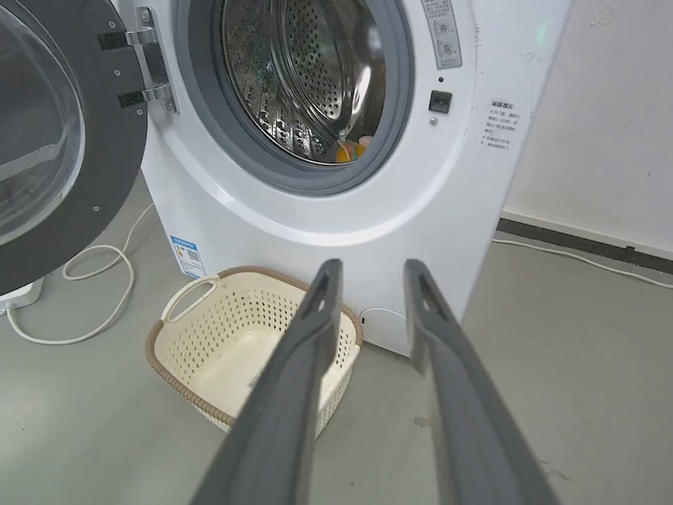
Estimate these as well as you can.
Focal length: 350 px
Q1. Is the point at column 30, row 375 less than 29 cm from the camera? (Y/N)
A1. N

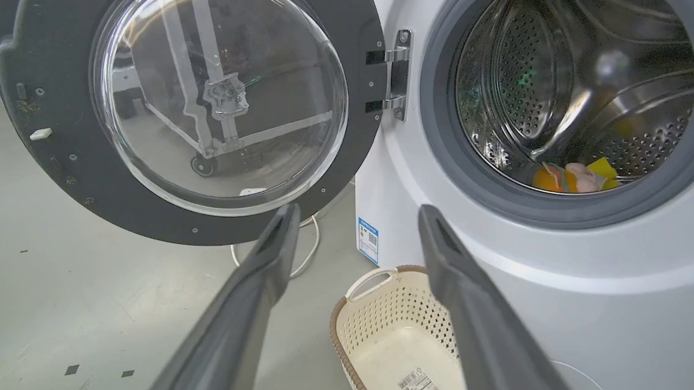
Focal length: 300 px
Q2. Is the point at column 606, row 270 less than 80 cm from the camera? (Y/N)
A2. Y

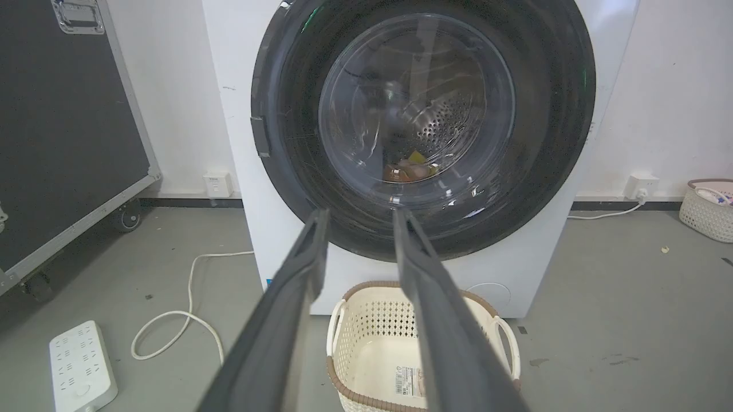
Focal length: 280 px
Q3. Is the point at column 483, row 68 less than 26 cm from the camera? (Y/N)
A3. N

